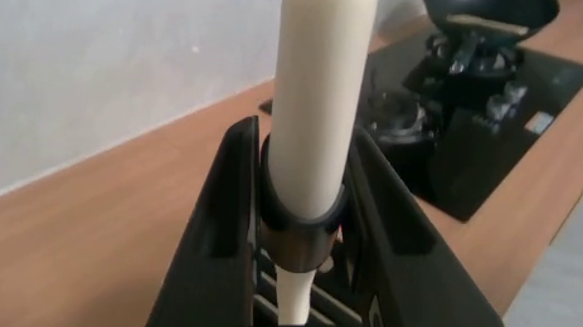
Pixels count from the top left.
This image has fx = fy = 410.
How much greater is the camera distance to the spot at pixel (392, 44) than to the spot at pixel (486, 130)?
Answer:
Around 25.5 cm, I think.
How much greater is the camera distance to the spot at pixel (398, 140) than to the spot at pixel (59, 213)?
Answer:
Around 17.3 cm, I think.
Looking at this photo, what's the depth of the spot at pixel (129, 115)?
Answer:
The depth is 73.1 cm.
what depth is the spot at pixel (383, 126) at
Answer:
It's roughly 75.3 cm from the lens.
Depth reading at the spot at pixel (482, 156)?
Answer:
I'd say 73.5 cm.
